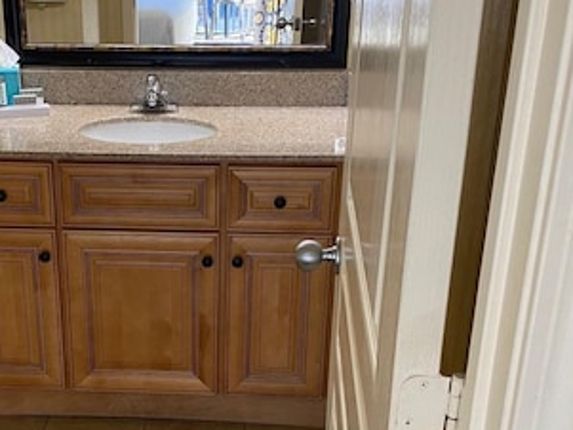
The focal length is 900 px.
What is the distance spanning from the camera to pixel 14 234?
2.31m

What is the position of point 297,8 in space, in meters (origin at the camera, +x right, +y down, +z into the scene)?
(0.03, -0.59, 2.67)

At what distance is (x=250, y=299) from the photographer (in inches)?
93.9

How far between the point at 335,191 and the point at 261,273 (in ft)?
0.94

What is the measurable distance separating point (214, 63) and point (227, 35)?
9 centimetres

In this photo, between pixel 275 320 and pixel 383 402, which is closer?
pixel 383 402

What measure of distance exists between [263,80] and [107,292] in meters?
0.79

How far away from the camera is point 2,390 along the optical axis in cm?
254

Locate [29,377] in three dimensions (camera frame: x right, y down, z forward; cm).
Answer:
(-72, 46, 244)

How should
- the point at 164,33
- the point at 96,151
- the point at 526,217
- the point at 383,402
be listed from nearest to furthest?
the point at 526,217 < the point at 383,402 < the point at 96,151 < the point at 164,33

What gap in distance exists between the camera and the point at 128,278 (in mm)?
2363

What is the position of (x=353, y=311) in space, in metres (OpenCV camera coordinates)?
(0.08, 0.12, 1.13)

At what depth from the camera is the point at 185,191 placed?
7.53 feet

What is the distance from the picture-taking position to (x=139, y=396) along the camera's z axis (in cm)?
257

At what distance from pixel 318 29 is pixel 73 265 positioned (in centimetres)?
98

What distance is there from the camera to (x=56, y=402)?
101 inches

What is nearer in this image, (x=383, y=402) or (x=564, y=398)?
(x=564, y=398)

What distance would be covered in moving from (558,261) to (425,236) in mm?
115

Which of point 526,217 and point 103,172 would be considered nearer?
point 526,217

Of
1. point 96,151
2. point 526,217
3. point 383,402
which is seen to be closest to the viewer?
point 526,217

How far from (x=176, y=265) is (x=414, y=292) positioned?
5.57 feet

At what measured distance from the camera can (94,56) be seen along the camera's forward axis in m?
2.67

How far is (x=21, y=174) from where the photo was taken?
2.26 meters
